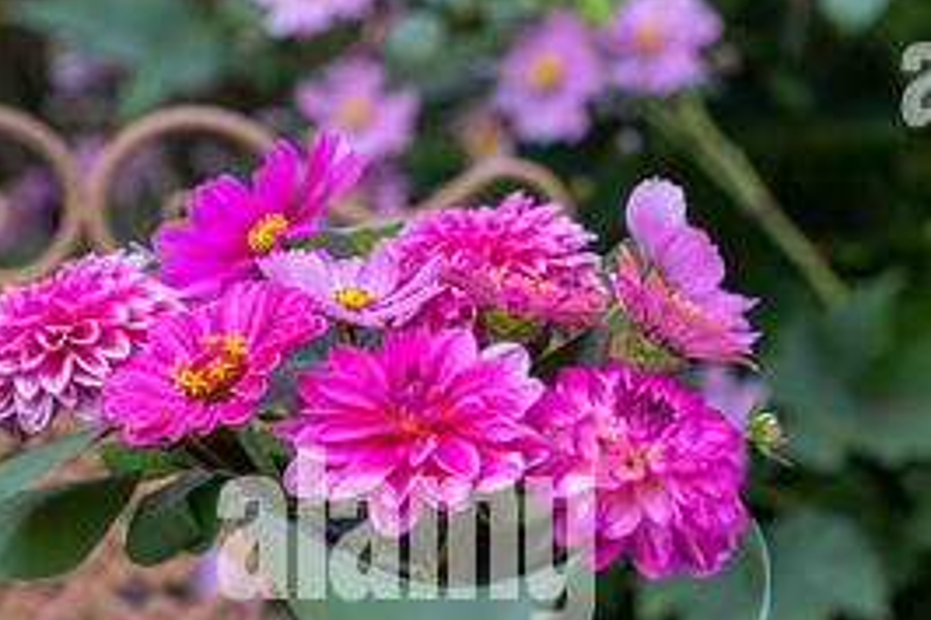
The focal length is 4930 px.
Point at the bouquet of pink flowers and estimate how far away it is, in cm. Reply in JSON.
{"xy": [365, 373], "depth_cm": 167.6}
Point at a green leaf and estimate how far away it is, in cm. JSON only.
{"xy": [47, 530], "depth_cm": 177.5}
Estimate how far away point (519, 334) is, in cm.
172.1
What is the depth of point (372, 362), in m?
1.676
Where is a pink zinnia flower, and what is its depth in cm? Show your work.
Pixel: (414, 425)
Edges: (299, 450), (537, 397)
Apparent size = sqrt((537 - 299)**2 + (450 - 397)**2) = 244 px
True size ~ 8.3 cm
Distance from the camera = focal length * true size / apparent size = 4930 * 8.3 / 244 = 167.7 cm
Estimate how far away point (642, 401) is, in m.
1.697
